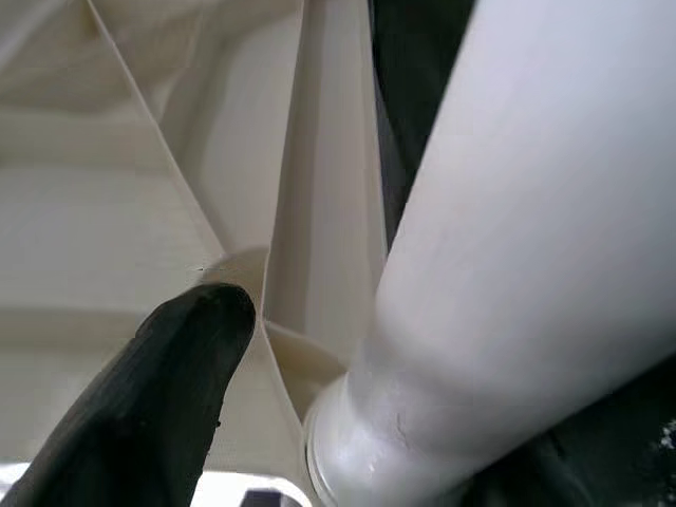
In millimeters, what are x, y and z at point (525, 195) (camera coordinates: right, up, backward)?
(28, 8, -62)

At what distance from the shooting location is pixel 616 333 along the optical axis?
2.58 inches

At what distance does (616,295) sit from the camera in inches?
2.41

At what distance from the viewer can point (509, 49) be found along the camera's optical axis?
0.061 m

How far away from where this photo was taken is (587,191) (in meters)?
0.057

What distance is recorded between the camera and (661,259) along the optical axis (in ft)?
0.186

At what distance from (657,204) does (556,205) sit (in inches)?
0.46

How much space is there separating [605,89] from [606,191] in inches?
0.51

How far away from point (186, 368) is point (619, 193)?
6.6cm

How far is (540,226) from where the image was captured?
0.203ft

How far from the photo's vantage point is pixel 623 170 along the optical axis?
0.054m

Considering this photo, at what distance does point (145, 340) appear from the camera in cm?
7.9

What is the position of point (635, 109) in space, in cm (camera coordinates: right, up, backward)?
(3.7, 1.7, -5.2)

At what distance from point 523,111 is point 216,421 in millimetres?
75

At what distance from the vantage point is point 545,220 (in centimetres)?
6.1

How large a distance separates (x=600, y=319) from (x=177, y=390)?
0.064 metres

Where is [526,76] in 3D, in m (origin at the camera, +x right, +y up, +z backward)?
(0.027, 0.024, -0.060)

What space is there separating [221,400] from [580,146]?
73 mm
